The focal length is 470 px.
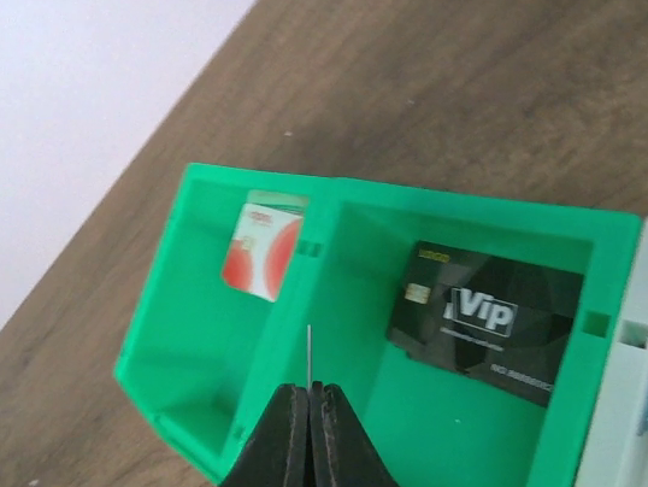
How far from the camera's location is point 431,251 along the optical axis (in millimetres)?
240

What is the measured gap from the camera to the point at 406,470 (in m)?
0.24

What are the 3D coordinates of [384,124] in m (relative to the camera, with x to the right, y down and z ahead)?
(0.040, -0.078, 0.311)

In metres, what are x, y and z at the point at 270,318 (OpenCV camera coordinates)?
(-0.025, 0.035, 0.215)

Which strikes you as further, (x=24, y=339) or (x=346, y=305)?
(x=24, y=339)

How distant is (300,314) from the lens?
206 mm

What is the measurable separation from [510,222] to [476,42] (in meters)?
0.17

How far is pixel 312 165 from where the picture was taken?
0.34 m

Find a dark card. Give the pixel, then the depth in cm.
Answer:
[484, 322], 21.6 cm

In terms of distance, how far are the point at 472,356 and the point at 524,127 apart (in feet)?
0.41

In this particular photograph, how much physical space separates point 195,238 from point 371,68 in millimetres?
170

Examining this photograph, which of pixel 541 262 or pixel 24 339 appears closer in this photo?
pixel 541 262

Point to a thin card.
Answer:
(308, 356)

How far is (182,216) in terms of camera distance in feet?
0.95

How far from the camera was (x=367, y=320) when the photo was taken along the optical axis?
9.49 inches

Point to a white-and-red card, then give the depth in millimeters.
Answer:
[264, 246], 296 millimeters

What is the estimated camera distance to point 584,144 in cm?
23.4

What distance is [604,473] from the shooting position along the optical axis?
5.07 inches

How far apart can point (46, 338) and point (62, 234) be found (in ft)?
0.40

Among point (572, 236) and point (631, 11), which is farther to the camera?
point (631, 11)

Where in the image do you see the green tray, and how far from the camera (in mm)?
(257, 175), 259 mm
